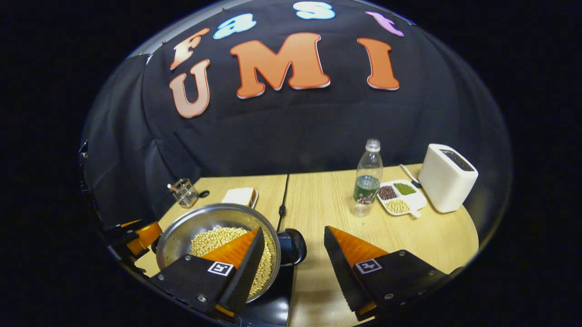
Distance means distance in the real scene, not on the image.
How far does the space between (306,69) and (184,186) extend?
624 mm

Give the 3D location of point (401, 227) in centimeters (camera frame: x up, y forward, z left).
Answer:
(-18.3, 27.1, -29.2)

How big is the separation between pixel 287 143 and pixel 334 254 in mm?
519

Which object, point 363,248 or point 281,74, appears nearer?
point 363,248

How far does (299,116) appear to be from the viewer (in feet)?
1.687

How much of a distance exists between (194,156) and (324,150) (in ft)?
2.168

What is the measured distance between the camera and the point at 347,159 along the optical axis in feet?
1.966

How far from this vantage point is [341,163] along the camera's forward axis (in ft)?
2.012

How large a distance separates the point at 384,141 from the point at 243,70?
0.656m

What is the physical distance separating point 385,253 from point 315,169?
0.570m

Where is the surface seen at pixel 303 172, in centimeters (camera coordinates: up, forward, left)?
(-2.7, 65.2, -5.2)

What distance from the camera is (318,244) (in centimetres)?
28.5

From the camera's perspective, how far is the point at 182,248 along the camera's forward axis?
18.8cm

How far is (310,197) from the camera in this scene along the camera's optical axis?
1.484 feet

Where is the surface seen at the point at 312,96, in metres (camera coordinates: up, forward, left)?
(0.288, 0.461, -0.074)

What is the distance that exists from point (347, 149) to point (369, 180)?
1.120 feet

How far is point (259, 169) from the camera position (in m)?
0.666

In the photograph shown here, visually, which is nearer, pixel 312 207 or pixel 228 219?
pixel 228 219

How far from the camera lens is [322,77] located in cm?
41.0

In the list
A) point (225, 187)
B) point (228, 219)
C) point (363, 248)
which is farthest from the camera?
point (225, 187)

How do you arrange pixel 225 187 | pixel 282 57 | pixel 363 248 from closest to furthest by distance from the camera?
pixel 363 248
pixel 282 57
pixel 225 187

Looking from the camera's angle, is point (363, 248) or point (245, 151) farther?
point (245, 151)

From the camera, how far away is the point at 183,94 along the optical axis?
441mm
